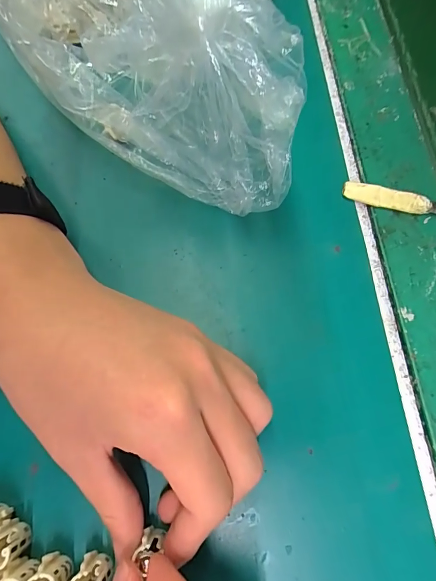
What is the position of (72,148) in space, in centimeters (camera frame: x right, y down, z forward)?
(-9.9, -9.7, 24.0)

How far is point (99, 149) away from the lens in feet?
0.76

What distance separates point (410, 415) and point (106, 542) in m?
0.17

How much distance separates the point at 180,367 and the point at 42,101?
8.55 inches

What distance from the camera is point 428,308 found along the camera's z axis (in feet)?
0.67

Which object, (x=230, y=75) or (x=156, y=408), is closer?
(x=156, y=408)

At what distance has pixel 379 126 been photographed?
240 millimetres

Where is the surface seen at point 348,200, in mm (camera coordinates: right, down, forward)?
(83, -57, 225)

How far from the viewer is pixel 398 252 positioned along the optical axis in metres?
0.22

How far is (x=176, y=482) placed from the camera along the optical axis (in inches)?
5.20

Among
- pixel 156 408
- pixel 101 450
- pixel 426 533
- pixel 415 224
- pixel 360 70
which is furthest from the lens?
pixel 360 70

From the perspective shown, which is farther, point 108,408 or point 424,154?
point 424,154

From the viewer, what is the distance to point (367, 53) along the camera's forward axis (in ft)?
0.85

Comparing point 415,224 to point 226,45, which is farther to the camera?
point 415,224

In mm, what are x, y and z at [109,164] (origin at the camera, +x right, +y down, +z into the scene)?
(-72, -83, 233)

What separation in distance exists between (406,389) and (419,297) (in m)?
0.05

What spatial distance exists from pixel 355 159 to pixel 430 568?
9.06 inches

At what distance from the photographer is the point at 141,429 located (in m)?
0.13

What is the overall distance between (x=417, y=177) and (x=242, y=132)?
0.13m

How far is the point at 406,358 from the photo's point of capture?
0.20 meters

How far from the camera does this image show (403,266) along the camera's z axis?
0.698 feet

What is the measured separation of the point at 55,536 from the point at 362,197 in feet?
0.83

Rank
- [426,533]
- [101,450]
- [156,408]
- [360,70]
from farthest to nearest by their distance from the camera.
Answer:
1. [360,70]
2. [426,533]
3. [101,450]
4. [156,408]
